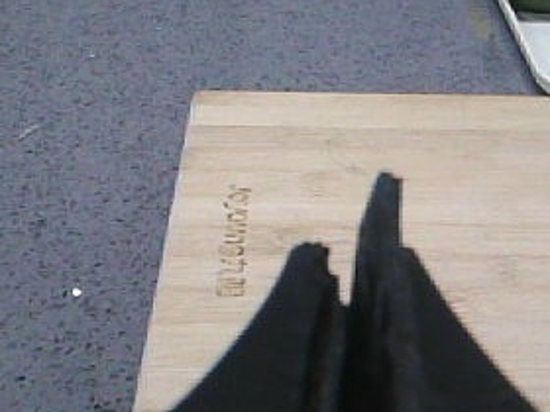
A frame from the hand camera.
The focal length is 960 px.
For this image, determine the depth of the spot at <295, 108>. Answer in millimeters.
I'd say 464 mm.
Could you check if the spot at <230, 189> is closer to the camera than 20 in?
yep
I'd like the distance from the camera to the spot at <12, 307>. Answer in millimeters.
About 373 mm.
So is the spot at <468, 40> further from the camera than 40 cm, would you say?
yep
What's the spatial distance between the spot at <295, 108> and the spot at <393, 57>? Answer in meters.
About 0.111 m, straight-line.
